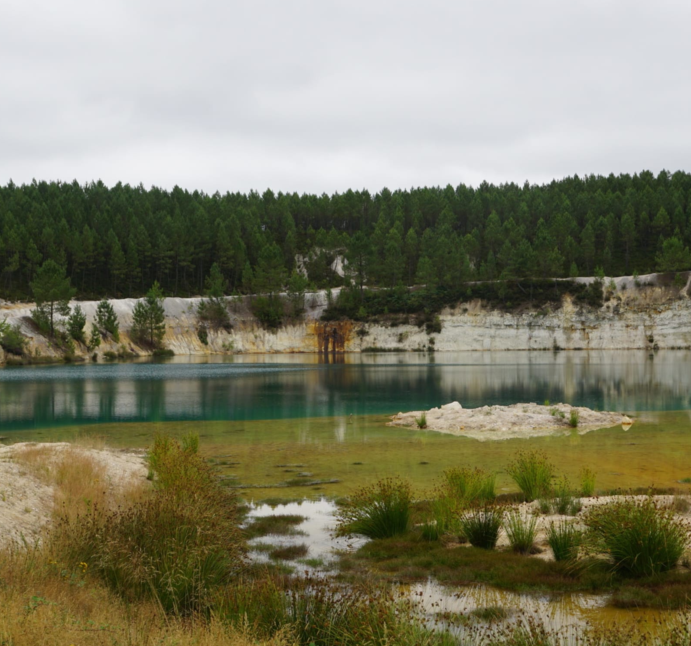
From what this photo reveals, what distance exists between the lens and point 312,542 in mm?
12292

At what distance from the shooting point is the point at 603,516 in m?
10.6

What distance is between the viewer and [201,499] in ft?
37.7

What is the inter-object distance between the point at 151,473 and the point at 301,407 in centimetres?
2177

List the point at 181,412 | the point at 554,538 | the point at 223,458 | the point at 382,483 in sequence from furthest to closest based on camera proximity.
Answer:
the point at 181,412 > the point at 223,458 > the point at 382,483 > the point at 554,538

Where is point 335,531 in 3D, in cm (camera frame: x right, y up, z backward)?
(-21, -435, -1297)

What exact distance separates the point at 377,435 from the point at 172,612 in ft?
66.9

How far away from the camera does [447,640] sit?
260 inches

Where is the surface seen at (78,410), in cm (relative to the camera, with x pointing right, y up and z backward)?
(-1647, -540, -3824)

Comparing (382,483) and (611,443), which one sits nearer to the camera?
(382,483)

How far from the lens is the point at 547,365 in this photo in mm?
76947

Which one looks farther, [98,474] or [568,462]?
[568,462]

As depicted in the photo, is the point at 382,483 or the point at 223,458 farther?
the point at 223,458

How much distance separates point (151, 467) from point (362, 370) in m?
57.1

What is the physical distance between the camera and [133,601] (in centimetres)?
789

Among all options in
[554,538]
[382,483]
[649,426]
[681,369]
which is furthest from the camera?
[681,369]

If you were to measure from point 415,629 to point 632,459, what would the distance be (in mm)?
17323

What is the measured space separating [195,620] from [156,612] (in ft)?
2.08

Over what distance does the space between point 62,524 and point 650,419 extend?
98.3 ft

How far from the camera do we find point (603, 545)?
10.2 metres

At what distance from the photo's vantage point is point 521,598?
9.04 m

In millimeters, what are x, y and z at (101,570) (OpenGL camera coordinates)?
(-3383, -3441, -8567)

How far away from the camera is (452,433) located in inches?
1122
